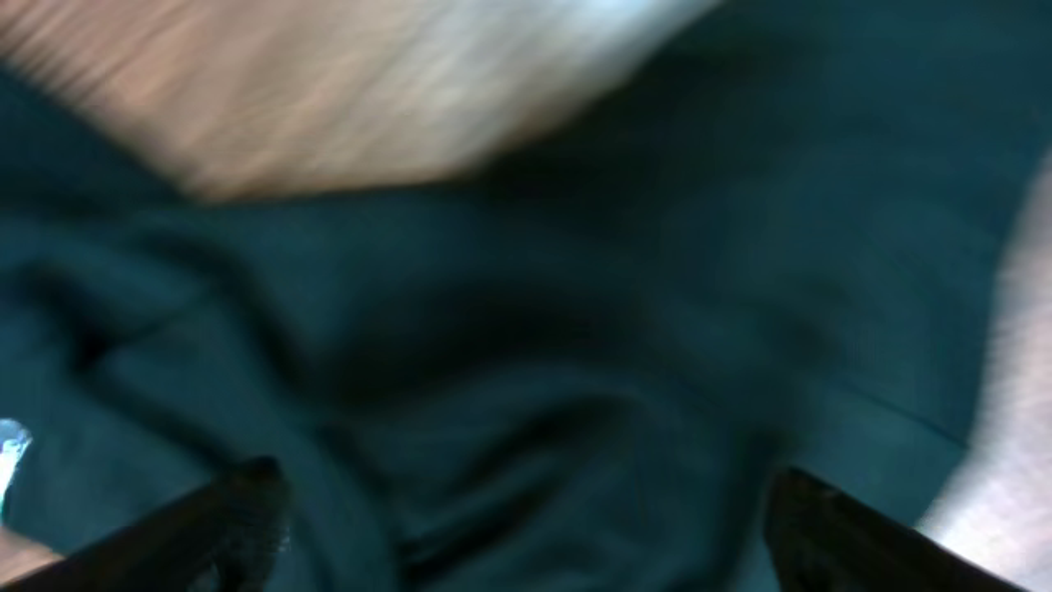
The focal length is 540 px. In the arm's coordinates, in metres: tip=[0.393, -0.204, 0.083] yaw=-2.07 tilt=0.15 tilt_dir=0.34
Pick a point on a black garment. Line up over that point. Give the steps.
Black garment: pixel (531, 352)
Going straight down, the gripper lands at: (555, 306)
Error right in the image ≈ -0.008 m
Error up in the image ≈ -0.017 m
Image right, in the arm's axes = (cos(yaw), sin(yaw)) = (cos(-2.07), sin(-2.07)) = (-0.479, -0.878)
Image up, in the arm's axes = (-sin(yaw), cos(yaw)) = (0.878, -0.479)
Move = error right × image right + error up × image up = -0.008 × (-0.479, -0.878) + (-0.017) × (0.878, -0.479) = (-0.011, 0.015) m
Goal = tip + move = (0.393, -0.204) + (-0.011, 0.015) = (0.382, -0.189) m
Distance to move = √((-0.011)² + 0.015²) = 0.019 m
Lined up already (within 0.02 m)? 0.019 < 0.02, so yes
